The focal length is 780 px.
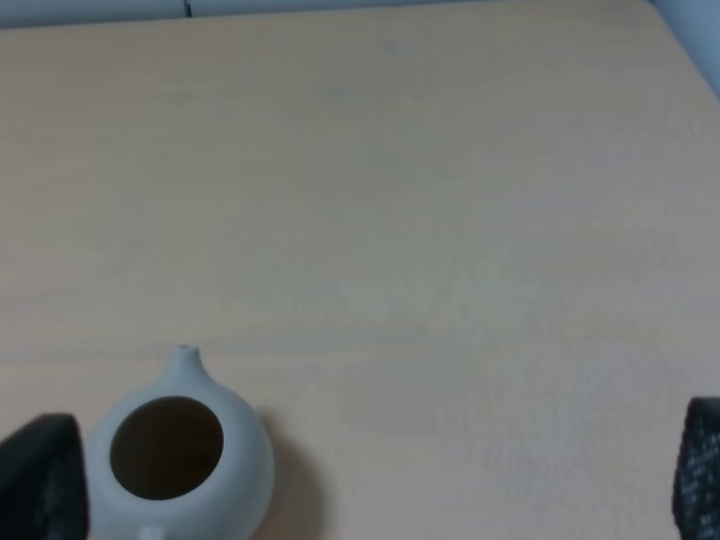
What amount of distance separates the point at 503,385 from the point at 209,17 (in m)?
0.408

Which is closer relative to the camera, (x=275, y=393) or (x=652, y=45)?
(x=275, y=393)

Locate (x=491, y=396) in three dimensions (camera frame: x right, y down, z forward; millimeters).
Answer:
(73, 70, 431)

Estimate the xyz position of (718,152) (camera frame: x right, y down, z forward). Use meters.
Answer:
(0.256, -0.084, 0.561)

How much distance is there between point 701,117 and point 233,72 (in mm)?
354

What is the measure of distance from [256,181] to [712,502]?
45.2cm

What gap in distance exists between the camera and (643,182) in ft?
1.771

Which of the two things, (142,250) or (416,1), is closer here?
(142,250)

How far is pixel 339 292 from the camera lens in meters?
0.473

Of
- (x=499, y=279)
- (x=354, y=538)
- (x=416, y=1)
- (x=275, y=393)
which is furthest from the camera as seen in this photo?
(x=416, y=1)

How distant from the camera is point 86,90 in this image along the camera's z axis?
583 millimetres

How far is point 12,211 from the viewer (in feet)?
1.659

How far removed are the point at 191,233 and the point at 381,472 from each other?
200 mm

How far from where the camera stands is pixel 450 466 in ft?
1.328

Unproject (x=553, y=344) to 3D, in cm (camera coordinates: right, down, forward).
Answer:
(11.2, 4.3, 45.4)

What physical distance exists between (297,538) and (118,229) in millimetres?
232

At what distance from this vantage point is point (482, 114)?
1.904 feet

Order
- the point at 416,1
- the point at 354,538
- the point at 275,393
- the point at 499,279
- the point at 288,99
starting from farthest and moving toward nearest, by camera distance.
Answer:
the point at 416,1 > the point at 288,99 > the point at 499,279 > the point at 275,393 > the point at 354,538

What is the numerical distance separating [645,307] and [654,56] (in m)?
0.258

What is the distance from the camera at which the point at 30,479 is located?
0.305ft

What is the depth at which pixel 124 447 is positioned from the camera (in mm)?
348

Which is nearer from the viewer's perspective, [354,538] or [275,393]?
[354,538]

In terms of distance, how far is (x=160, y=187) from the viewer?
52.4cm
